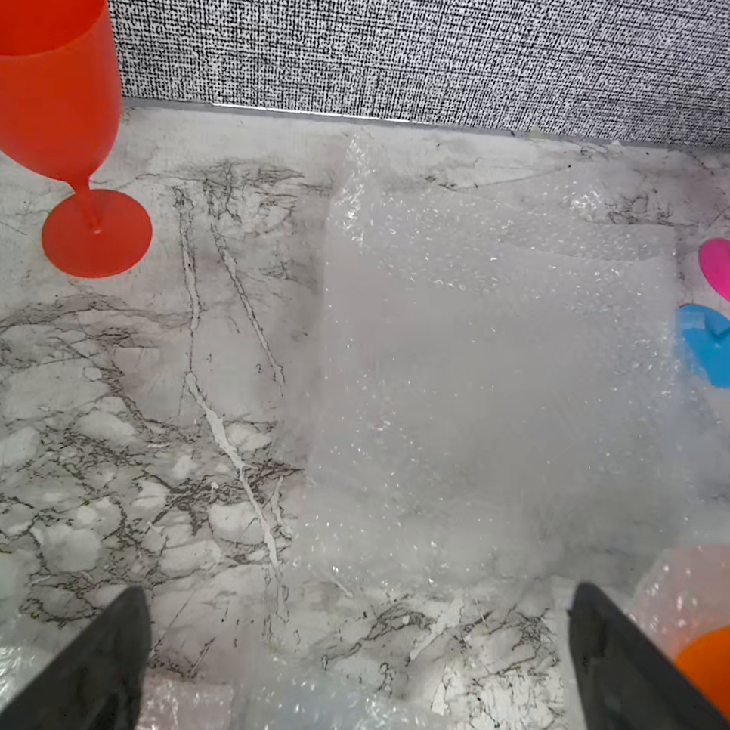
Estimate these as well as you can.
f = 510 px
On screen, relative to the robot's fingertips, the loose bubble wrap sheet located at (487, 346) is higher.
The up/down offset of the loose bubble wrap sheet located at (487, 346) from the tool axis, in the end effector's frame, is 10.3 cm down.
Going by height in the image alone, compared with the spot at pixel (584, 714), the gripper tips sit higher.
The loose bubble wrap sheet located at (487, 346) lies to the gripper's right.
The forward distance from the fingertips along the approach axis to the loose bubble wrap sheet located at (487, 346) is 27.8 cm.
